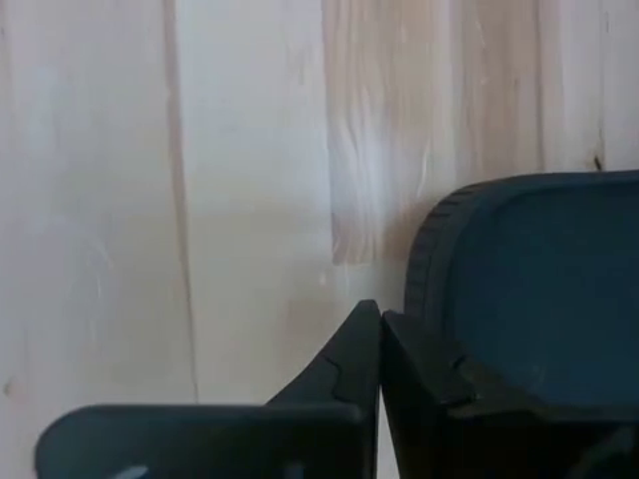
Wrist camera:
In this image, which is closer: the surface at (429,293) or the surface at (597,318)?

The surface at (429,293)

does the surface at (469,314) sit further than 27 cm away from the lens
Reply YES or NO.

NO

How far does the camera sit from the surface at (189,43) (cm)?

13.1 cm

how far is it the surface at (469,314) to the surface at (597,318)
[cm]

4.9 cm

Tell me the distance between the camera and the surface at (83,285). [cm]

12.7 cm

